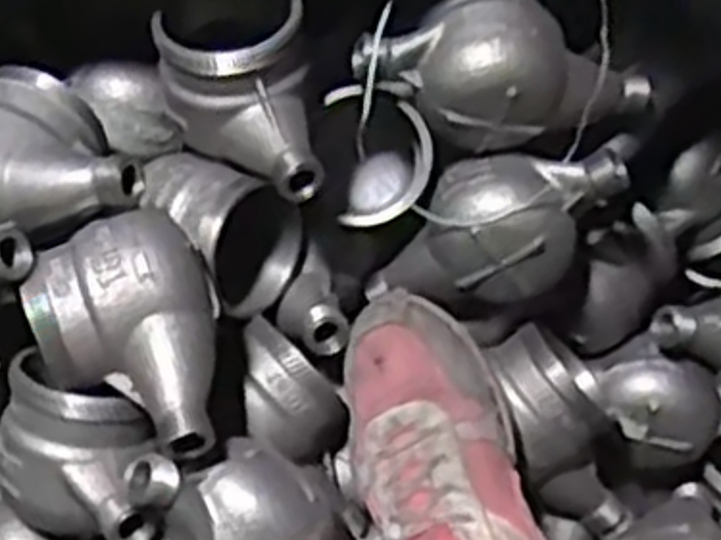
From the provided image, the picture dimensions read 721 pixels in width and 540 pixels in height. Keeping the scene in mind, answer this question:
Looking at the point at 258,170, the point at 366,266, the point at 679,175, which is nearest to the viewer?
the point at 258,170

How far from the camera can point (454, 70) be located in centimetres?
63.9

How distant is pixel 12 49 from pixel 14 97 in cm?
7.9

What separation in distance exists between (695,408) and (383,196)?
0.748 ft

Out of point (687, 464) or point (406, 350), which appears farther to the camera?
point (687, 464)

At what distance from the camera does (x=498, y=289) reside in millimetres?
689

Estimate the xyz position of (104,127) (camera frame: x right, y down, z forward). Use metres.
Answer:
(-0.140, -0.078, 0.662)

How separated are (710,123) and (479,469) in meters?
0.29

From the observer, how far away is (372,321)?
0.65 metres

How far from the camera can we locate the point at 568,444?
704 mm

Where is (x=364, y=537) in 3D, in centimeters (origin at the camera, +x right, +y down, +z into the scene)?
(0.2, 14.7, 67.0)

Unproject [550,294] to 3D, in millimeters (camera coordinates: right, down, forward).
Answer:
(111, 15, 729)

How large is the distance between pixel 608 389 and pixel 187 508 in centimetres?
30.9

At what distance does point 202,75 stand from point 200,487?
21.0cm

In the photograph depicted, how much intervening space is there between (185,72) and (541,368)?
0.26m

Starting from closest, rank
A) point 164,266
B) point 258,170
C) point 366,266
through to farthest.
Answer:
point 164,266 < point 258,170 < point 366,266

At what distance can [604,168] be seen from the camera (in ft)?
2.17

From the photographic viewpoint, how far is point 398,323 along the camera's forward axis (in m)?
0.64

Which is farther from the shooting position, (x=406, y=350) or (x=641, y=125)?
(x=641, y=125)

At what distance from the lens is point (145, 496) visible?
54.6cm

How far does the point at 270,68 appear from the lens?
24.69 inches

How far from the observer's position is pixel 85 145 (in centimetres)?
62.8

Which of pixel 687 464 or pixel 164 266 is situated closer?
pixel 164 266
